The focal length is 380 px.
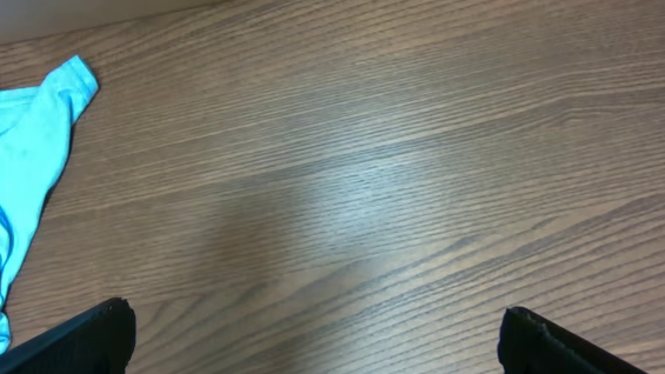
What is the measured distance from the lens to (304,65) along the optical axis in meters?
0.34

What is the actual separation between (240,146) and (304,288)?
5.34 inches

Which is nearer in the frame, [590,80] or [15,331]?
[15,331]

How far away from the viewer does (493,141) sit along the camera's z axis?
0.35m

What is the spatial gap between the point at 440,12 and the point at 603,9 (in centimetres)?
15.4

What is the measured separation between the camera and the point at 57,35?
0.34m

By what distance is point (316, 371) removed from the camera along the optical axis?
0.32 m

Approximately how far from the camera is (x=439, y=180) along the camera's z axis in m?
0.34

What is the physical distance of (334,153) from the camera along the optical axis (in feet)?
1.11

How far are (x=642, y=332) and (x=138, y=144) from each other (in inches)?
18.44

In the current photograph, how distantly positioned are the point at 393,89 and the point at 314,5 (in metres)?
0.11

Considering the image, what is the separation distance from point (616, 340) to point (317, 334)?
0.845 ft

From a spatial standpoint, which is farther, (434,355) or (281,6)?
(281,6)

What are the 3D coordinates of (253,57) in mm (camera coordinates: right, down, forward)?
(-72, -118, 344)

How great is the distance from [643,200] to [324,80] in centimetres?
30.5

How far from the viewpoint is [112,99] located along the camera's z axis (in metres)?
0.33

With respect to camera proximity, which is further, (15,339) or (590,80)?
(590,80)

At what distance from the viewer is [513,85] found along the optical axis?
1.156 feet

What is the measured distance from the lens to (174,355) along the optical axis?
31.6cm

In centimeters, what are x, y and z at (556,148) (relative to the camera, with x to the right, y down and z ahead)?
(20.1, -3.4, 34.8)

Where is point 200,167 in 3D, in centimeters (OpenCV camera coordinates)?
(-11.6, -1.7, 33.2)
